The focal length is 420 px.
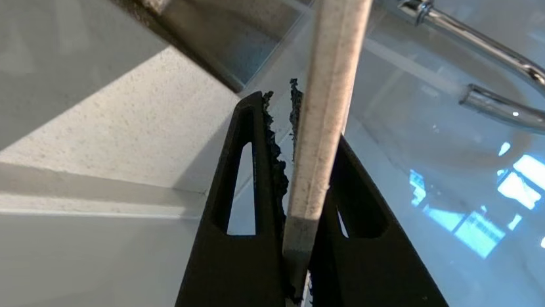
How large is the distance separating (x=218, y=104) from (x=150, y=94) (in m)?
0.130

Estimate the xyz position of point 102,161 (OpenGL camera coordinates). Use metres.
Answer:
(-0.178, -0.008, -0.434)

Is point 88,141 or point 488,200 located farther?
point 488,200

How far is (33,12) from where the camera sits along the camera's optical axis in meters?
0.273

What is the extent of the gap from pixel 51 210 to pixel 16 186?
0.042 m

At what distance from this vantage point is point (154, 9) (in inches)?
24.34

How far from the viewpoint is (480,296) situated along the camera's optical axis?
629mm

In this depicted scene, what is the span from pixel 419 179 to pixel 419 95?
13.2 cm

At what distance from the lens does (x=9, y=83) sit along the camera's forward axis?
293 mm

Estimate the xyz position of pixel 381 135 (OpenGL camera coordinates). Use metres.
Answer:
(0.172, 0.030, -0.687)

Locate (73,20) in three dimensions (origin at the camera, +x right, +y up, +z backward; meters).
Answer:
(-0.149, 0.100, -0.301)

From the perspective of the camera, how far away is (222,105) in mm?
554

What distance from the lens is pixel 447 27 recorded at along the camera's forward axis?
65.1 centimetres

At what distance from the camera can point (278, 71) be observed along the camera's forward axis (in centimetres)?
59.2

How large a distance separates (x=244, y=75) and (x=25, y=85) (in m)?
0.335

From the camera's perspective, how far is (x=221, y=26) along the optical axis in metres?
0.608

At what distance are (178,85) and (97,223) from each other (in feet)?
0.543

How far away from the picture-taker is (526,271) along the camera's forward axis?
61.7 centimetres

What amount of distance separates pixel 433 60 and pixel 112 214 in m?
0.532

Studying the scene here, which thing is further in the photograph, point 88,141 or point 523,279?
point 523,279
